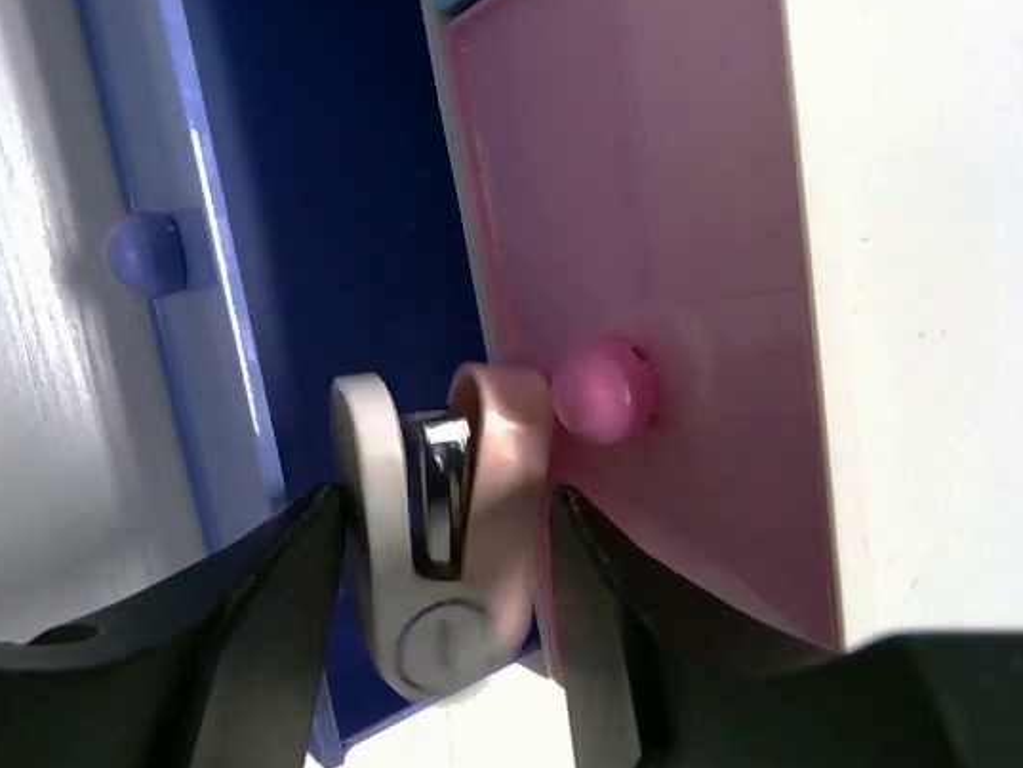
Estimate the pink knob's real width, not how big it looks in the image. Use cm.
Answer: Somewhere near 1.8 cm.
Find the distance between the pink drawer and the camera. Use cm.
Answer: Close to 11.5 cm.
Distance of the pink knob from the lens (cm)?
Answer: Around 12.7 cm.
